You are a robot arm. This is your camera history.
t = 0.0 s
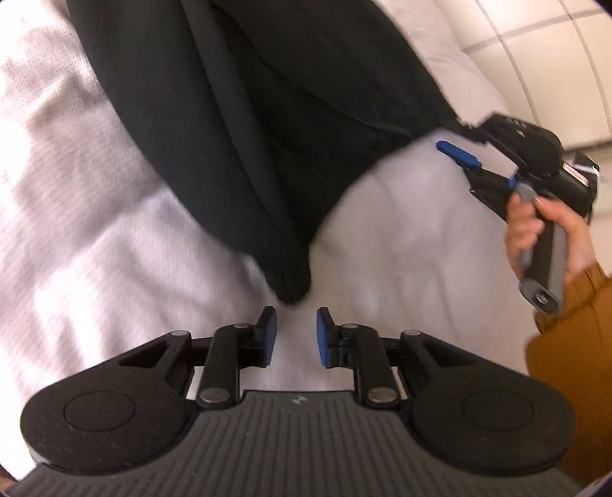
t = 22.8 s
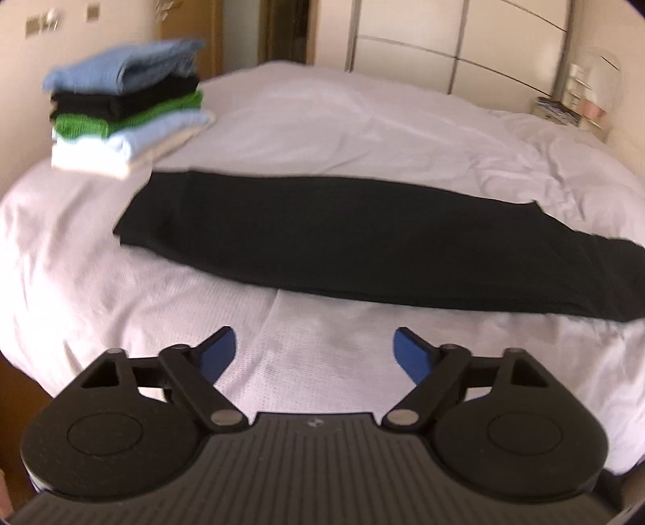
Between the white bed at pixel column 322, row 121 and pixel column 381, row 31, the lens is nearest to the white bed at pixel column 322, row 121.
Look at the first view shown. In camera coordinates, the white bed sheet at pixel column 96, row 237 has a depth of 14.4 centimetres.
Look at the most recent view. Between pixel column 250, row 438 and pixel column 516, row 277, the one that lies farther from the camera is pixel column 516, row 277.
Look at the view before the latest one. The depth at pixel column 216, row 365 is 7.5 centimetres.
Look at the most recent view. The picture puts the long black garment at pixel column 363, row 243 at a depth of 32.0 centimetres.
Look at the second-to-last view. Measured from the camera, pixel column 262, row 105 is 23.7 centimetres away.
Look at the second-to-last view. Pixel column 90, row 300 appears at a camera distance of 13.8 centimetres.
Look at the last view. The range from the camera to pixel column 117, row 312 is 22.2 centimetres.
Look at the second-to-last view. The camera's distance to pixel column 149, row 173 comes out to 16.5 centimetres.
